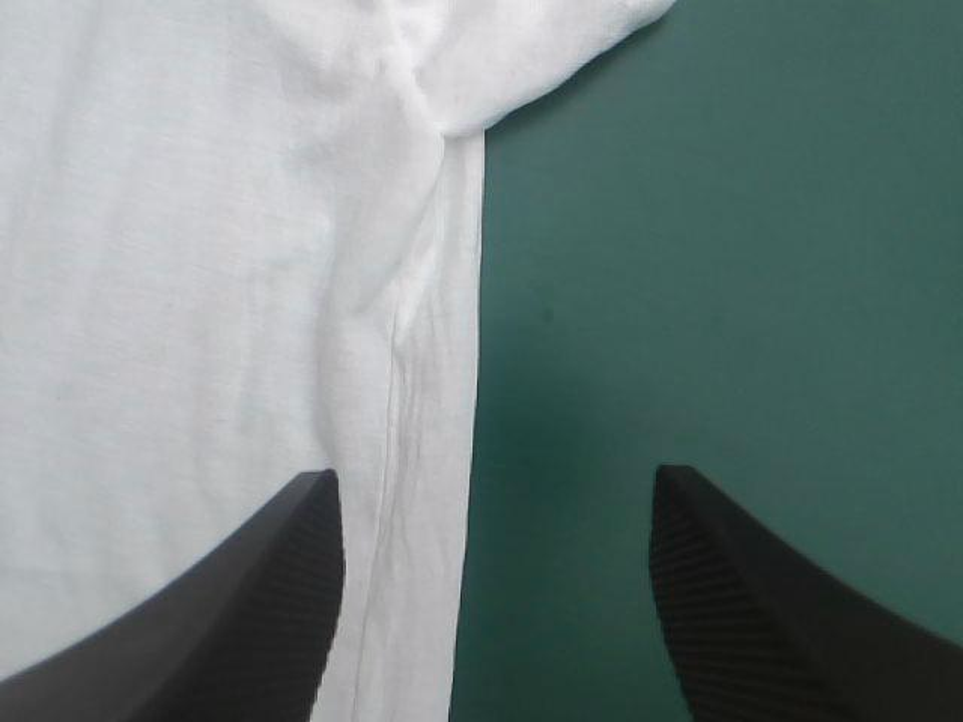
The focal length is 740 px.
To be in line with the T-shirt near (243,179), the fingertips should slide 8 cm to the left.
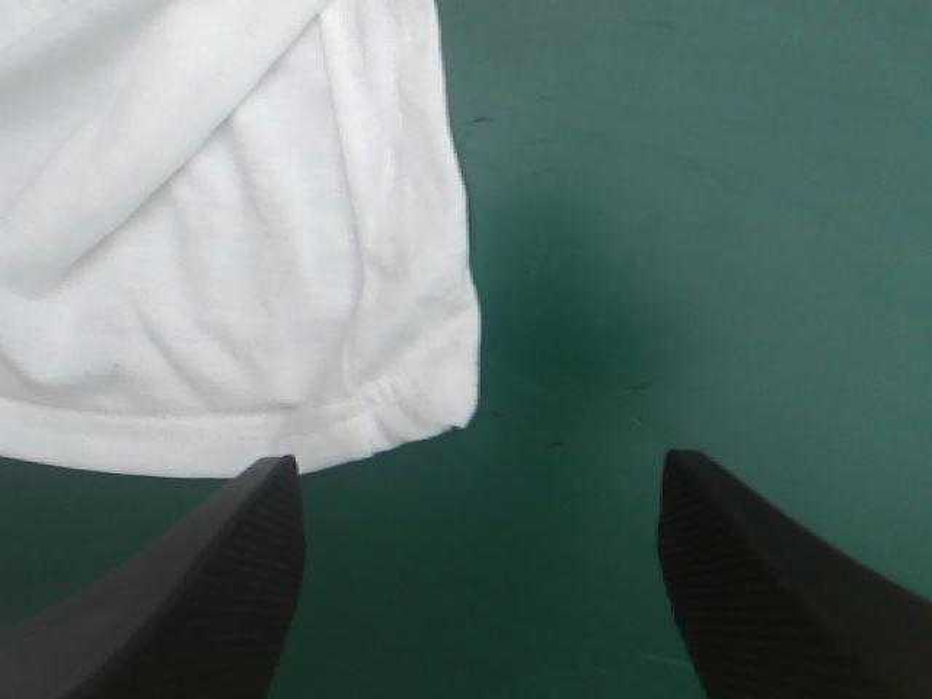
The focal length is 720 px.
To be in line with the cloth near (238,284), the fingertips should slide 7 cm to the left.
